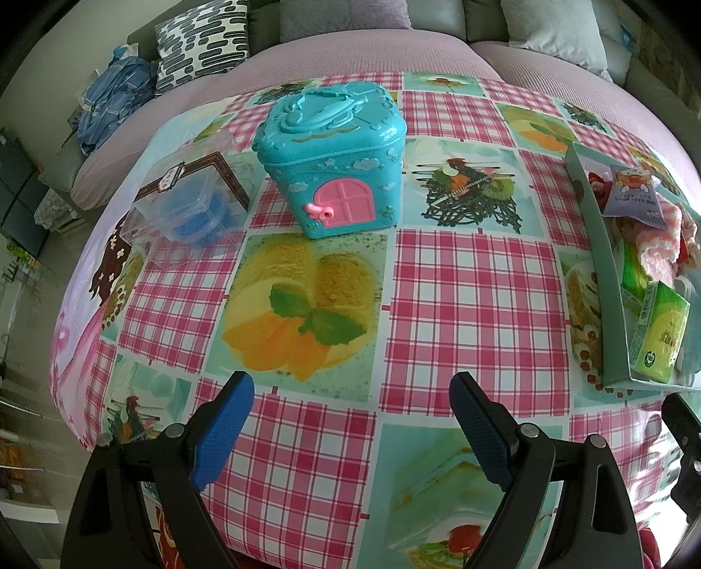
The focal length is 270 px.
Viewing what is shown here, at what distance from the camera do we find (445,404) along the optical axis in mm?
132

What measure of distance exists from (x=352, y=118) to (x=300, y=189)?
50mm

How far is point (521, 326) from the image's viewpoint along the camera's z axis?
0.476ft

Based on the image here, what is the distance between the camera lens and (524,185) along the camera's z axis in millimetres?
195

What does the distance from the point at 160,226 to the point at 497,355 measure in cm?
25.3

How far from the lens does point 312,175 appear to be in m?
0.136

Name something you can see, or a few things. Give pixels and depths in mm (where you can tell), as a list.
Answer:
- tray [604, 262]
- turquoise house-shaped box [332, 156]: 125 mm

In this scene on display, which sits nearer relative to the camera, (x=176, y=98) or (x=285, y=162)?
(x=285, y=162)

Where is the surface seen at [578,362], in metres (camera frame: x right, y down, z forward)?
(0.150, 0.048, 0.126)

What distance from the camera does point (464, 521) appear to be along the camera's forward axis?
0.314ft

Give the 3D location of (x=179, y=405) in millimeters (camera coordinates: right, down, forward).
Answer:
(-123, 85, 153)

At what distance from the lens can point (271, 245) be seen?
0.204 m

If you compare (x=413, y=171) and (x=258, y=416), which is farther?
(x=413, y=171)

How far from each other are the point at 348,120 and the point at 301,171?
3.6 centimetres

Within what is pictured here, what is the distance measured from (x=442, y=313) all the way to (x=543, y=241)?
4.16 inches

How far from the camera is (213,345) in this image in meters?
0.172

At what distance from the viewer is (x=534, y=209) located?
18.2cm

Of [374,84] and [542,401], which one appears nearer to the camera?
[542,401]
